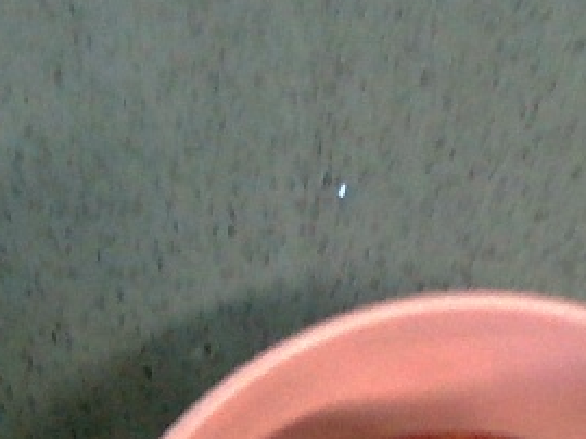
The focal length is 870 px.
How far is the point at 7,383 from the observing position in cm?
19.8

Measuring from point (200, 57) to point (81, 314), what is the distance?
84 millimetres

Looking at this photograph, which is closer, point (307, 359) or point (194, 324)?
point (307, 359)

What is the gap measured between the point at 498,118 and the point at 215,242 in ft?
0.285

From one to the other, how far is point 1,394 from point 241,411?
83 mm

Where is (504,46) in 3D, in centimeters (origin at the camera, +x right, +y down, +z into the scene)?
(6.3, -5.1, 25.7)

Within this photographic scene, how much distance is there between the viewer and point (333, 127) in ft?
0.787

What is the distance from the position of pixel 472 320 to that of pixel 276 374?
3.5 centimetres

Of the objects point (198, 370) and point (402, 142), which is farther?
point (402, 142)

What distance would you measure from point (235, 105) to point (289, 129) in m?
0.017

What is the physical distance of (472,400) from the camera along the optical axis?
0.507 ft

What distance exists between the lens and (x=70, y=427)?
193mm

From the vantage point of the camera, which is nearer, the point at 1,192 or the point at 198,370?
the point at 198,370

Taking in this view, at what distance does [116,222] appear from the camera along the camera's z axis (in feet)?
0.729

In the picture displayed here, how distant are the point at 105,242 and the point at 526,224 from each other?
0.107 m

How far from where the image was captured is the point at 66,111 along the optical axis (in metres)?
0.241

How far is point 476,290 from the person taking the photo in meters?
0.213

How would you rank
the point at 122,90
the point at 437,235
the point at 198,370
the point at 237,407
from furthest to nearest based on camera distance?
the point at 122,90 → the point at 437,235 → the point at 198,370 → the point at 237,407

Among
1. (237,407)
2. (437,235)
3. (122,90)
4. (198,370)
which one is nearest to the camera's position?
(237,407)

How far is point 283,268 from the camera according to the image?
0.216 meters

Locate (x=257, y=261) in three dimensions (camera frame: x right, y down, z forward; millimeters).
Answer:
(-8, 11, 216)

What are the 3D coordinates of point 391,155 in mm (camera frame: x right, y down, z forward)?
(27, -17, 235)

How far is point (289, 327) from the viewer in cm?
20.7
